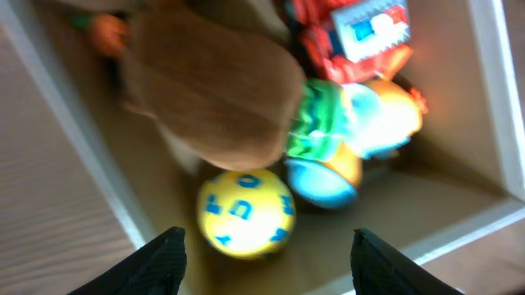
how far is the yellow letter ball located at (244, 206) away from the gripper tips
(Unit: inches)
About 2.5 in straight-line.
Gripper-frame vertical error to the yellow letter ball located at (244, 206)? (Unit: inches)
Move 1.1 in down.
